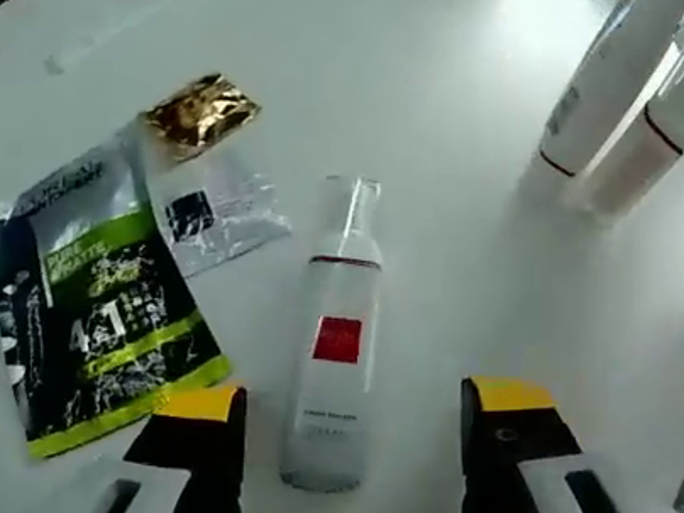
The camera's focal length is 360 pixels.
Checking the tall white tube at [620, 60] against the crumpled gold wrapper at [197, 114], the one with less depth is the tall white tube.
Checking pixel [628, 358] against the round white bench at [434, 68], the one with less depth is pixel [628, 358].
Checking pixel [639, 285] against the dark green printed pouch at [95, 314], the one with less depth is the dark green printed pouch at [95, 314].
